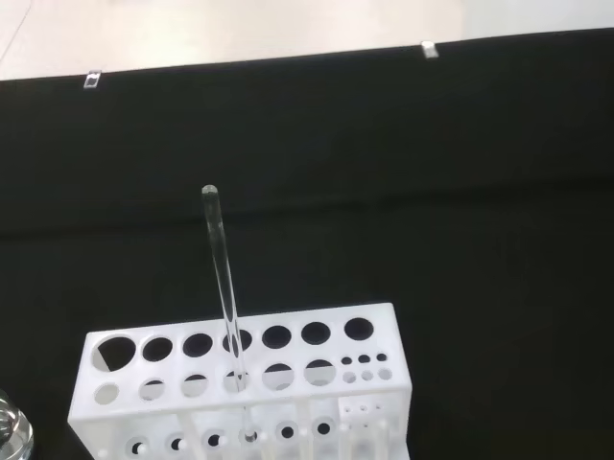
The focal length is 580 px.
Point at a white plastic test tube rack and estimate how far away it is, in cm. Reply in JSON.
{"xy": [327, 393], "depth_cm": 38.9}
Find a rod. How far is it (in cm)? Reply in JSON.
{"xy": [209, 191], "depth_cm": 29.8}
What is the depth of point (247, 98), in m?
0.81
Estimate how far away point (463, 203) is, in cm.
64.2
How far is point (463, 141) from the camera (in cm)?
72.2
